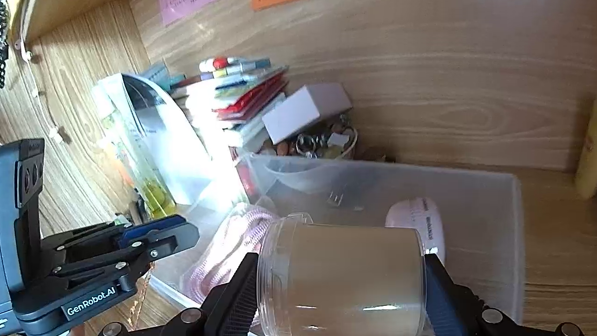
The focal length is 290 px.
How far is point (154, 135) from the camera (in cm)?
31.9
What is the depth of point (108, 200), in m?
0.365
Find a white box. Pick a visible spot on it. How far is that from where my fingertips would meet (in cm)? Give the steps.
Where the fingertips would meet: at (342, 266), depth ≈ 12.9 cm
White box: at (311, 104), depth ≈ 27.0 cm
Forward = object depth − fingertip depth = 27.0 − 12.9 = 14.1 cm
Right of the fingertips ≈ -2.9 cm
Down from the fingertips ≈ -11.7 cm
Straight-line distance = √(forward² + right² + down²) = √(14.1² + (-2.9)² + (-11.7)²) = 18.6 cm
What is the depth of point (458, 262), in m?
0.222
